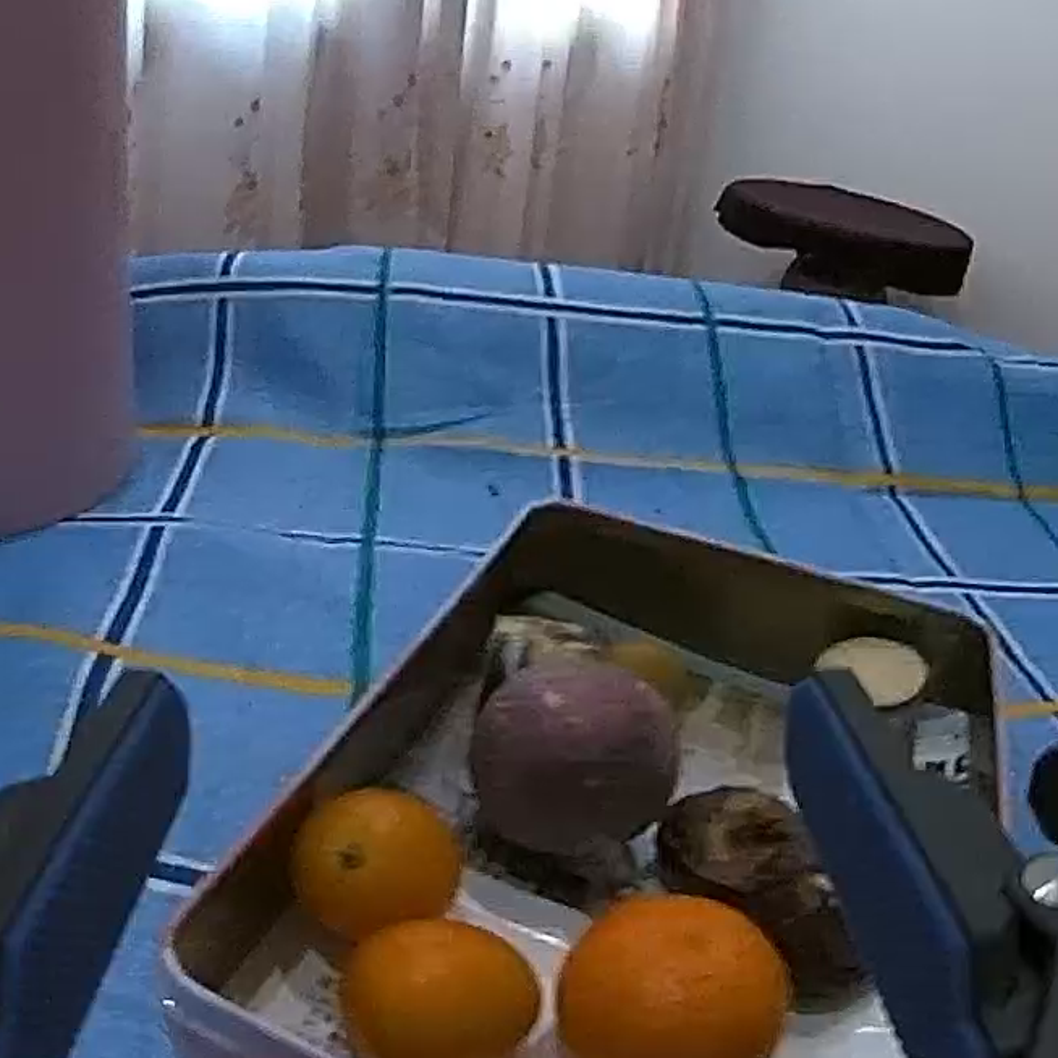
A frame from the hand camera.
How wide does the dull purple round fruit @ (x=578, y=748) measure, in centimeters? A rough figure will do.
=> 5 cm
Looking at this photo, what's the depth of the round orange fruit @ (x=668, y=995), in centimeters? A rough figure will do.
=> 16 cm
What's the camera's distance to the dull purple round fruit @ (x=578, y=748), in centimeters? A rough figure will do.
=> 21 cm
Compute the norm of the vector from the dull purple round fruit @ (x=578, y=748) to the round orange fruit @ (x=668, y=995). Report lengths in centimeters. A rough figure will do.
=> 6 cm
